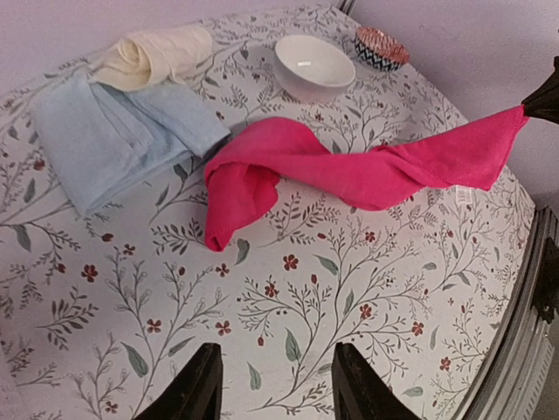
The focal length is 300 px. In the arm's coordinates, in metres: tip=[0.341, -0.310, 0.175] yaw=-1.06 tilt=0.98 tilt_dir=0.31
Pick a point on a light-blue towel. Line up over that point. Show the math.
Light-blue towel: at (106, 137)
Spot straight below the gripper: (224, 356)
Gap right in the image ≈ -0.147 m
Gap up in the image ≈ 0.199 m
Image right, in the arm's axes = (cos(yaw), sin(yaw)) = (cos(-1.06), sin(-1.06)) = (0.489, -0.872)
Image up, in the arm's axes = (-sin(yaw), cos(yaw)) = (0.872, 0.489)
Move = gap right * image right + gap up * image up = -0.147 * (0.489, -0.872) + 0.199 * (0.872, 0.489) = (0.102, 0.225) m
Goal = tip + move = (0.341, -0.310) + (0.102, 0.225) = (0.443, -0.085) m
Distance to move = sqrt(0.102^2 + 0.225^2) = 0.247 m
Lined up already (within 0.02 m)? 0.247 >= 0.02, so no
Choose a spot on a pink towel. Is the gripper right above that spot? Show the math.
Pink towel: at (468, 155)
Spot straight below the gripper: (224, 356)
Gap right in the image ≈ 0.276 m
Gap up in the image ≈ 0.212 m
Image right, in the arm's axes = (cos(yaw), sin(yaw)) = (cos(-1.06), sin(-1.06)) = (0.489, -0.872)
Image up, in the arm's axes = (-sin(yaw), cos(yaw)) = (0.872, 0.489)
Move = gap right * image right + gap up * image up = 0.276 * (0.489, -0.872) + 0.212 * (0.872, 0.489) = (0.320, -0.137) m
Goal = tip + move = (0.341, -0.310) + (0.320, -0.137) = (0.661, -0.447) m
Distance to move = sqrt(0.320^2 + (-0.137)^2) = 0.348 m
Lined up (within 0.02 m)? 0.348 >= 0.02, so no
